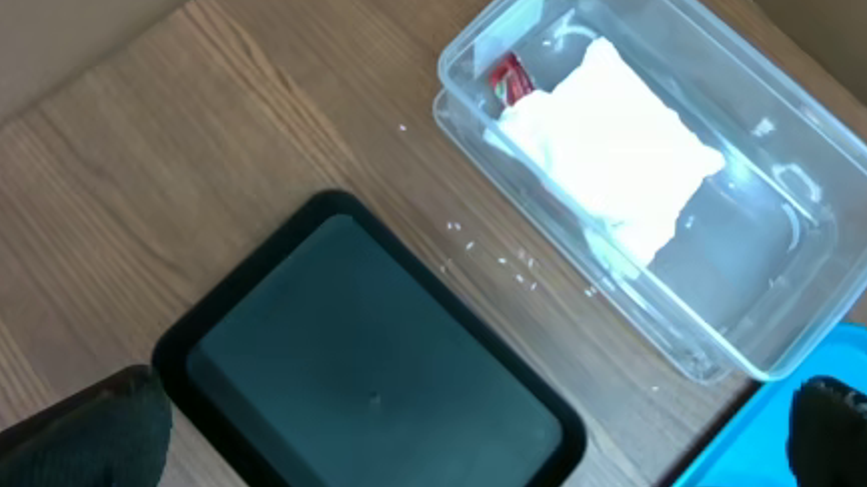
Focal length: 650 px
> lateral/vertical alignment correction for the black tray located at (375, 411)
left: 3.1 inches, down: 11.7 inches
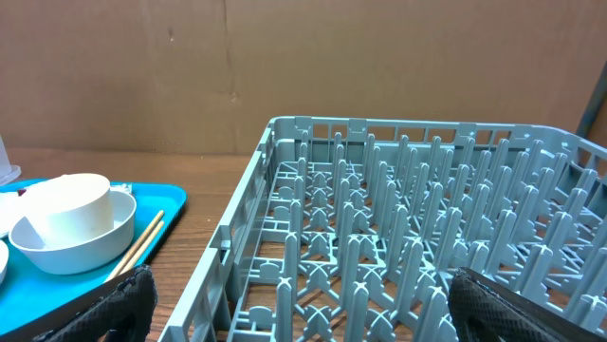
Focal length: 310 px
> lateral/vertical alignment correction for the teal tray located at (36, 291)
left: 10.7 inches, down: 6.7 inches
